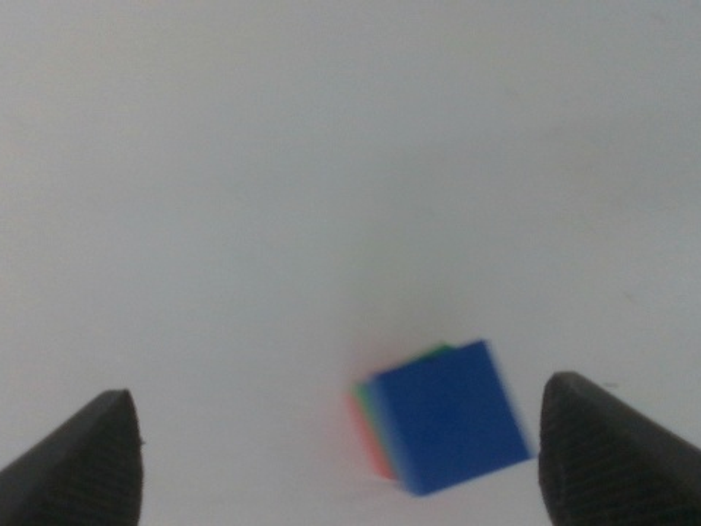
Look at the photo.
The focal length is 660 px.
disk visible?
No.
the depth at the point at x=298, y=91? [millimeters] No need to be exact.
459 millimetres.
